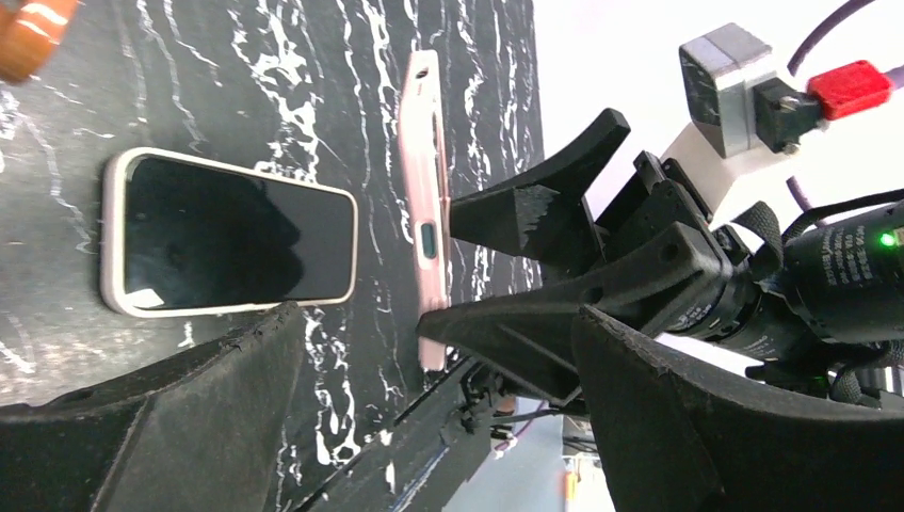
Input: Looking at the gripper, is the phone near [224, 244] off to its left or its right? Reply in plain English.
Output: Left, as far as I can tell.
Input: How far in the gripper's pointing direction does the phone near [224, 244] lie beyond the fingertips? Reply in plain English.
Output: Roughly 7.3 cm ahead of the tips.
